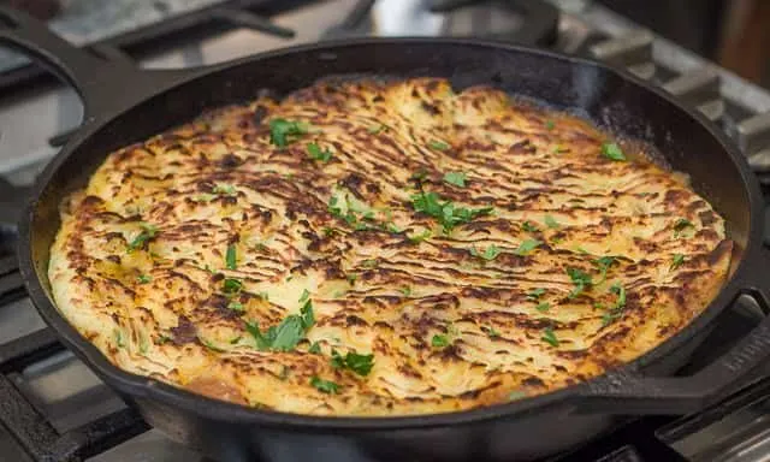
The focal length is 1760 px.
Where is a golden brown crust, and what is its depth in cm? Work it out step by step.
Location: (381, 252)
Edge pixels: (54, 256), (728, 247)
Span in the image = sqrt((728 - 54)^2 + (256 - 247)^2) = 674 px
Physical span: about 30.8 cm
Depth = focal length * physical span / span in the image = 1760 * 30.8 / 674 = 80.4 cm
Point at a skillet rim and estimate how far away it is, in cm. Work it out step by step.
Location: (367, 422)
Edge pixels: (30, 296), (758, 230)
Span in the image = sqrt((758 - 30)^2 + (296 - 230)^2) = 731 px
Physical span: about 28.3 cm
Depth = focal length * physical span / span in the image = 1760 * 28.3 / 731 = 68.1 cm
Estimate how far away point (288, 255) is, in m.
0.80
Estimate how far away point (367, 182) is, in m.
0.86
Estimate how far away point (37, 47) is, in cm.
90.0
